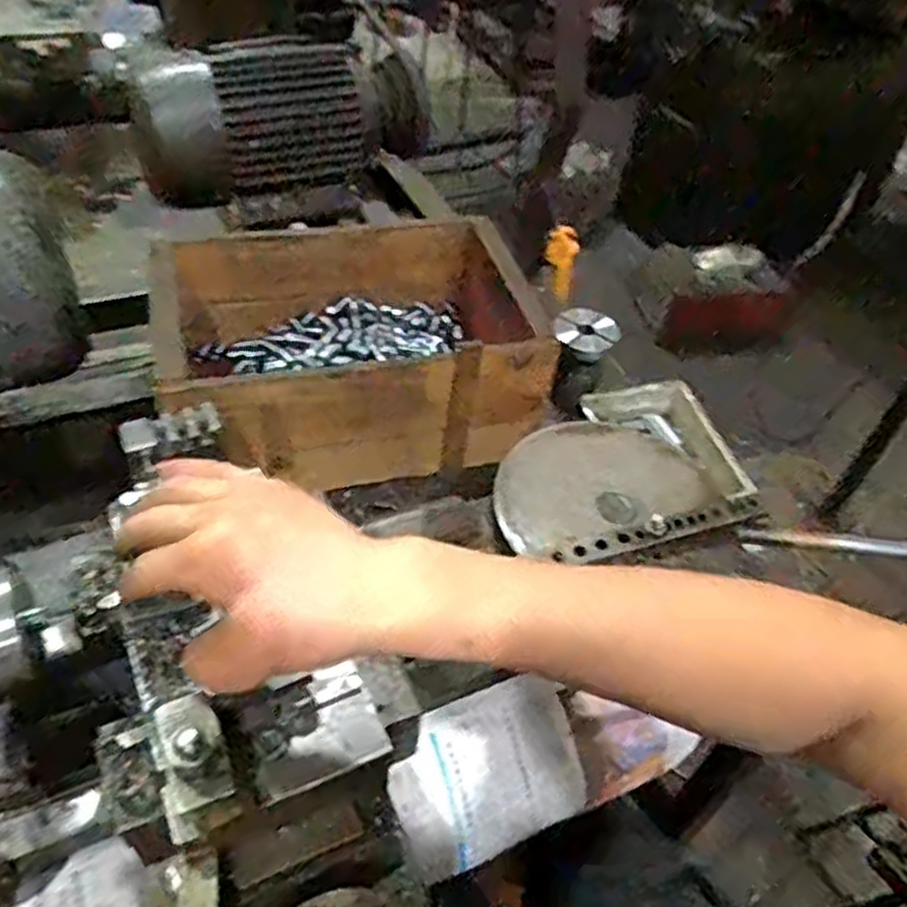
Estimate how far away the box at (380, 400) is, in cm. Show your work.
Edges: (157, 385), (560, 349)
Actual size ≈ 40.8 cm
Apparent size = √((560 − 157)² + (385 − 349)²) = 405 px
Focal length ≈ 790 px
Distance from the camera = focal length × actual size ÷ apparent size = 790 × 40.8 ÷ 405 = 79.6 cm
